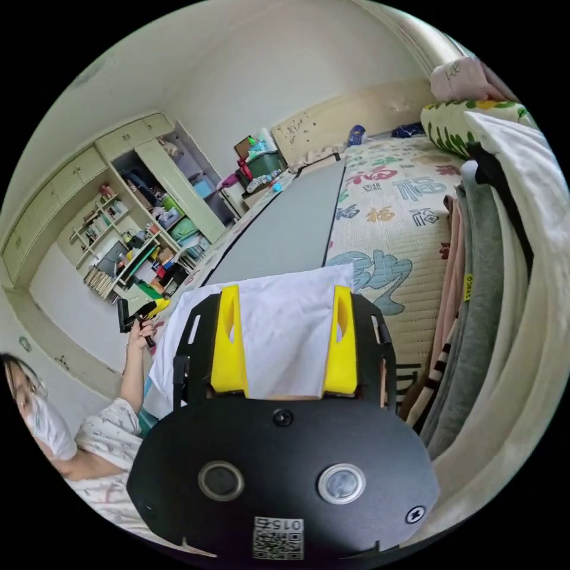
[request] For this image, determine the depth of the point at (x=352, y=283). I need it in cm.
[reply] 28.7 centimetres.
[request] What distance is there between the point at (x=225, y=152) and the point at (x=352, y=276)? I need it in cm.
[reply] 312.8 centimetres.
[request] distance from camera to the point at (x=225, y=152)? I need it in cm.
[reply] 217.2 centimetres.
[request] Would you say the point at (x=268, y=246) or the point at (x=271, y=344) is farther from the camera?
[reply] The point at (x=268, y=246).
